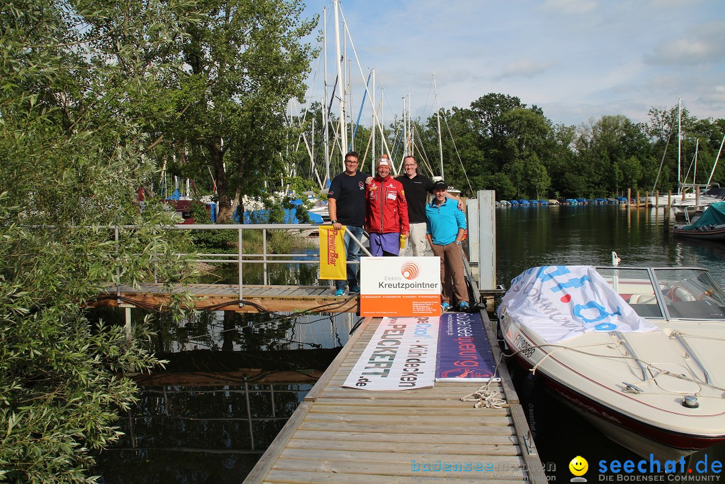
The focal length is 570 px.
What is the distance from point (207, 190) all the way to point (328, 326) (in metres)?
42.2

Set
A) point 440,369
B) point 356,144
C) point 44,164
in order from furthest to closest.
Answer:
point 356,144
point 440,369
point 44,164

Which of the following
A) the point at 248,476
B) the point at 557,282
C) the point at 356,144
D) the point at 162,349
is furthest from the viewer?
the point at 356,144

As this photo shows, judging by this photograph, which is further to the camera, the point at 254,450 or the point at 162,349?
the point at 162,349

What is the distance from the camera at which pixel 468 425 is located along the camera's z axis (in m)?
5.03

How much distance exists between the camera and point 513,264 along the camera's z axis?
2159 centimetres

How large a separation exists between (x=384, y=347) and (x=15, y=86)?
191 inches

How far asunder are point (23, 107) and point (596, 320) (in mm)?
7267

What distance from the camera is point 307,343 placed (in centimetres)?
1178

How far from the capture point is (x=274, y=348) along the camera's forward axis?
37.6 ft

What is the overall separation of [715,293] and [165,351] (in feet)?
30.8

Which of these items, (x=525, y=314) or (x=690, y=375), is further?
(x=525, y=314)

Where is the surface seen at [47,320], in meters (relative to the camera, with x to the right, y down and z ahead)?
(-2.81, 0.70, 5.05)

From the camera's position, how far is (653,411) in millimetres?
5055

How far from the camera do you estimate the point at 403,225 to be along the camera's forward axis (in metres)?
9.09

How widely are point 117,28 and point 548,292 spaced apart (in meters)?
6.17

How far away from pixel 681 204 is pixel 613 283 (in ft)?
167

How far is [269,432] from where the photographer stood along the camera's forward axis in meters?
7.61

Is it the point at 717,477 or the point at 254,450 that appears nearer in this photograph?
the point at 717,477

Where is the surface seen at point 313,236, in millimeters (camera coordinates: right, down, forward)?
(-2627, -304, 30156)

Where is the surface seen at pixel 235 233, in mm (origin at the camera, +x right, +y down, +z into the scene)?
(-5142, -341, 23016)

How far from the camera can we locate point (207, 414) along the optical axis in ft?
27.0

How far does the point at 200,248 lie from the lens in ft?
64.8
